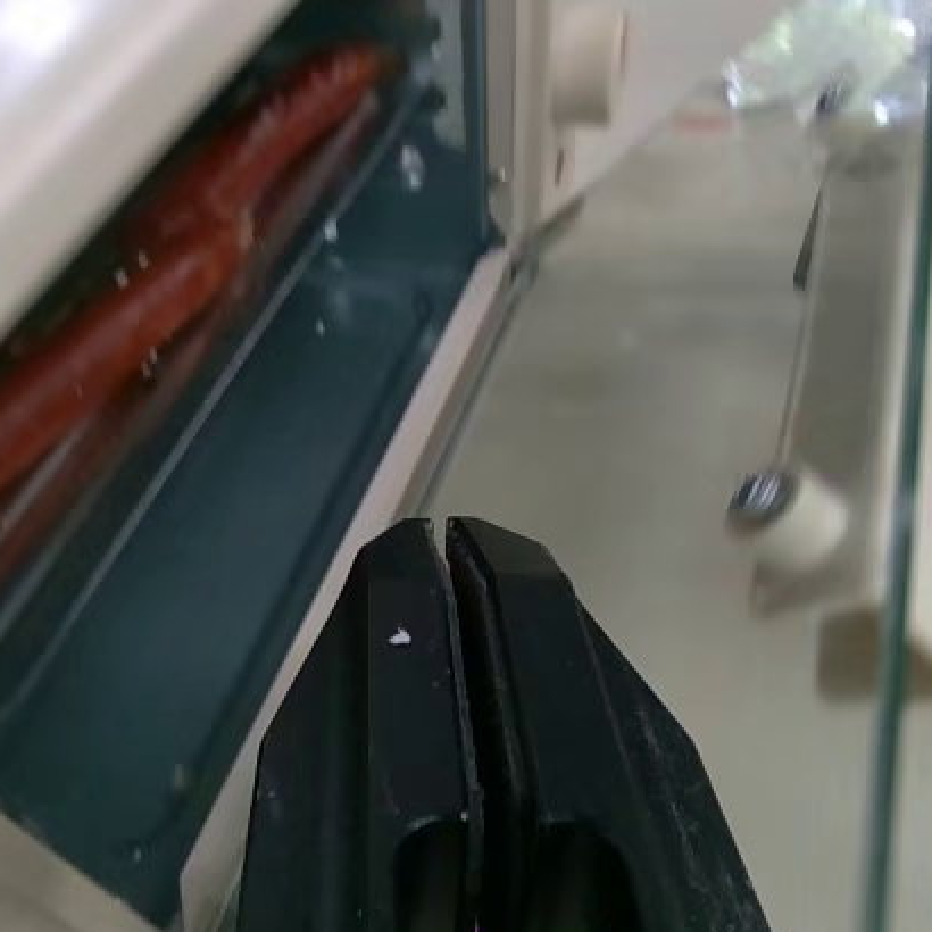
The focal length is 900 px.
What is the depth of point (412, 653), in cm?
7.2
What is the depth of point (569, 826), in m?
0.059
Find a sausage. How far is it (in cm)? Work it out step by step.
Pixel: (30, 405)
Edge pixels: (43, 341), (97, 405)
Size in the image = sqrt((97 - 43)**2 + (405 - 341)**2) = 84 px
True size ~ 1.7 cm
Distance = focal length * true size / size in the image = 900 * 1.7 / 84 = 18.2 cm
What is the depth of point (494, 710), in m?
0.068
